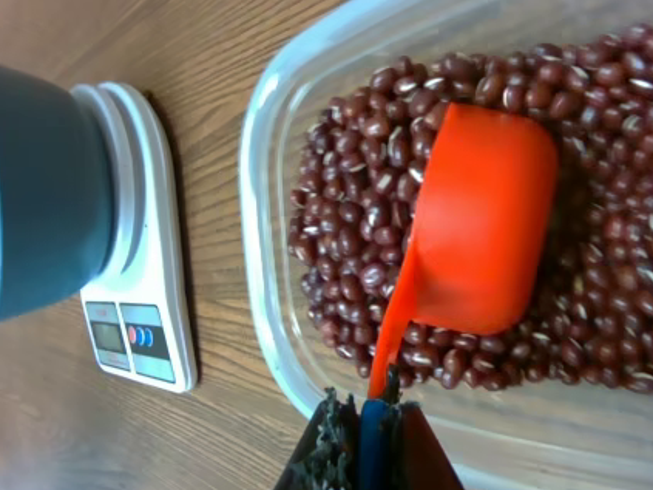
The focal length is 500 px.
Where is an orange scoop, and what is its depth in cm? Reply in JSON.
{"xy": [462, 291], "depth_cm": 11.8}
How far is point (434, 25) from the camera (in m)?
0.122
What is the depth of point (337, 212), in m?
0.148
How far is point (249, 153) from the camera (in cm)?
15.6
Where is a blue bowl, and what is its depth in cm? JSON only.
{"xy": [27, 169], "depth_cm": 26.4}
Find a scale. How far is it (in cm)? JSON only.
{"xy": [133, 300], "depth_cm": 35.0}
